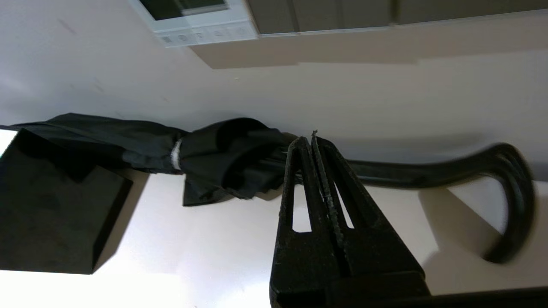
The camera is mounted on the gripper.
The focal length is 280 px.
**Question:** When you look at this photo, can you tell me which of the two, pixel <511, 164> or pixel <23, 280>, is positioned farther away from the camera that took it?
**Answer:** Pixel <23, 280> is farther.

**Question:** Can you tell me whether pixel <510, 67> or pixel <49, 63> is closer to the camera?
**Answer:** Pixel <510, 67>, it seems.

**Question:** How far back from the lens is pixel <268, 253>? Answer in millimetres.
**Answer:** 293 mm.

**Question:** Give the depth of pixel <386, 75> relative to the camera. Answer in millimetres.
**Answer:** The depth is 208 mm.

